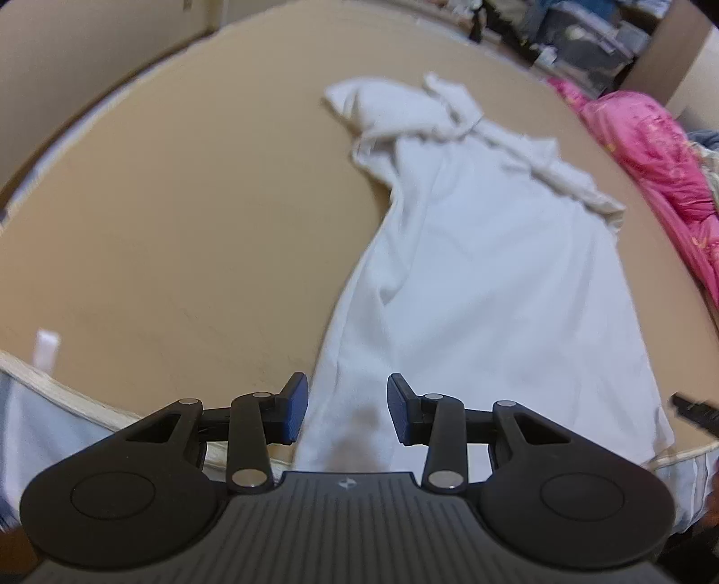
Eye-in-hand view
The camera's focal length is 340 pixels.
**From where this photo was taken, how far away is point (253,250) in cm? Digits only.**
26.0

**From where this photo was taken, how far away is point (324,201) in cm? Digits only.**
30.6

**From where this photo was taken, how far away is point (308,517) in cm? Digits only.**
5.1

